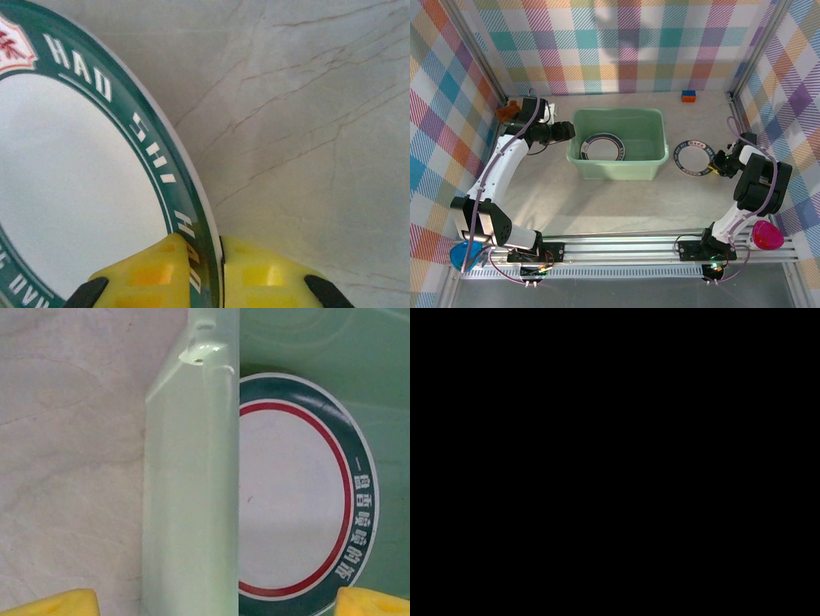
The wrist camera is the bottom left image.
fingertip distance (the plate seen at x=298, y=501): 22.3 cm
